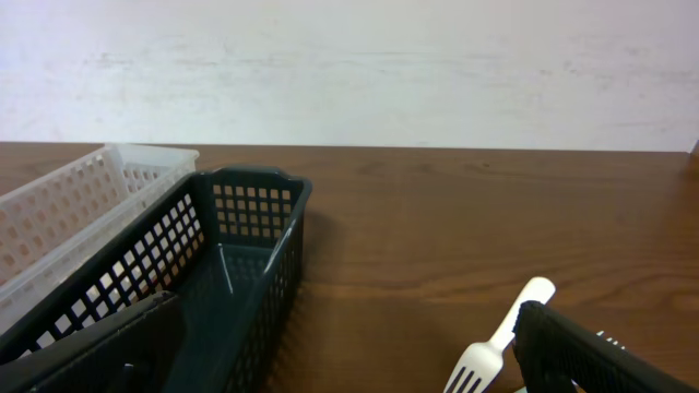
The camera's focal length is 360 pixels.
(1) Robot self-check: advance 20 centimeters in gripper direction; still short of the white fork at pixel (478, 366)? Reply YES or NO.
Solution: NO
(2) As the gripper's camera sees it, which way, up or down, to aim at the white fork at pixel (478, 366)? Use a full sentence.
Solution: Seen from the hand camera, aiming at the white fork at pixel (478, 366) calls for a shift down.
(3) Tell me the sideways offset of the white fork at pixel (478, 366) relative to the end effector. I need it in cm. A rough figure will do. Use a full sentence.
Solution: To line the gripper up with the white fork at pixel (478, 366), it needs to move 9 centimeters right.
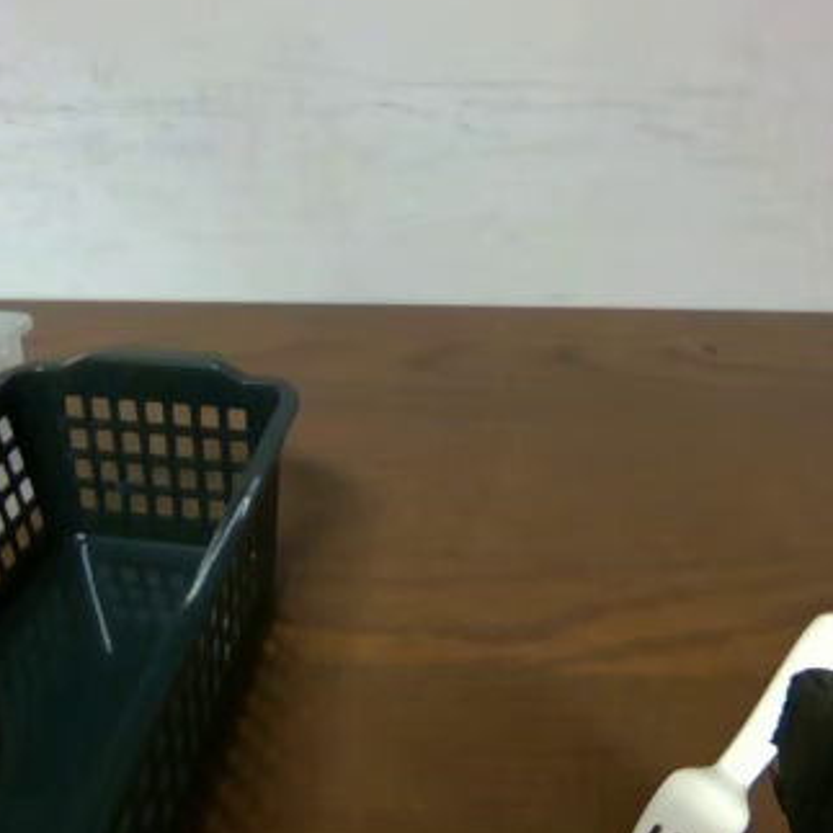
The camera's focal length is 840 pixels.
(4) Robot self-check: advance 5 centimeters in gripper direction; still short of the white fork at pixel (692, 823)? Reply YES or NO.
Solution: YES
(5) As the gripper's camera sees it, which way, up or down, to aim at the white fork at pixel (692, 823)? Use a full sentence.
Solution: Seen from the hand camera, aiming at the white fork at pixel (692, 823) calls for a shift down.
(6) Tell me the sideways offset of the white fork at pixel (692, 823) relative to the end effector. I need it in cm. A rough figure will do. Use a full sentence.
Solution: To line the gripper up with the white fork at pixel (692, 823), it needs to move 9 centimeters right.
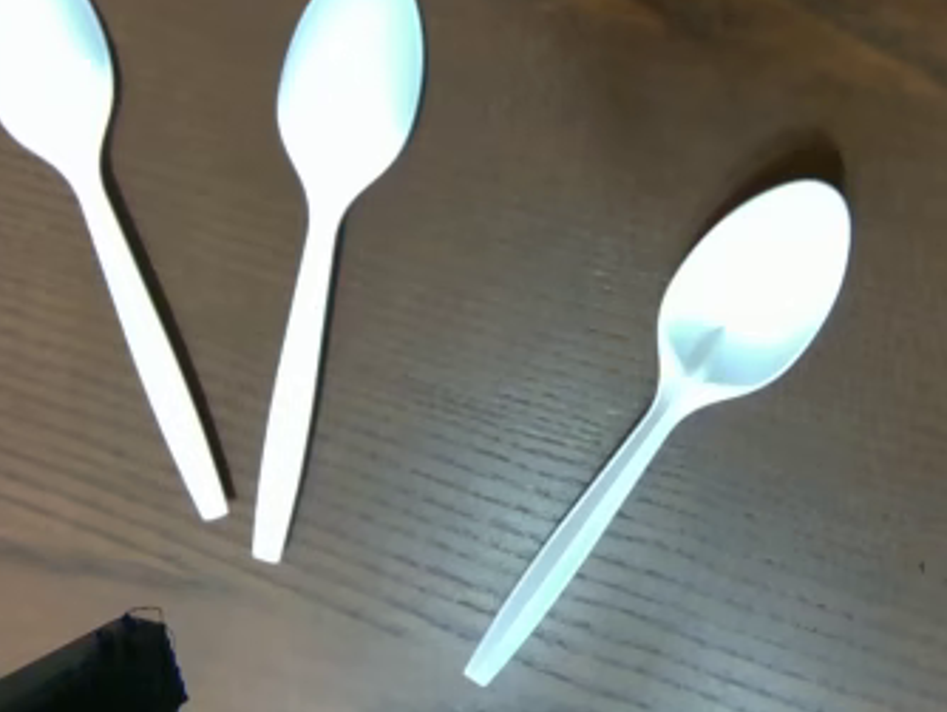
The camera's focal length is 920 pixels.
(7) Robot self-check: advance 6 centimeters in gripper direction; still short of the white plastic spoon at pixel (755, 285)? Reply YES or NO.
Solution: YES
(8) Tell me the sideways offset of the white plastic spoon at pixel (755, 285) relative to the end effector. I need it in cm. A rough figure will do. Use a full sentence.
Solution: To line the gripper up with the white plastic spoon at pixel (755, 285), it needs to move 4 centimeters right.
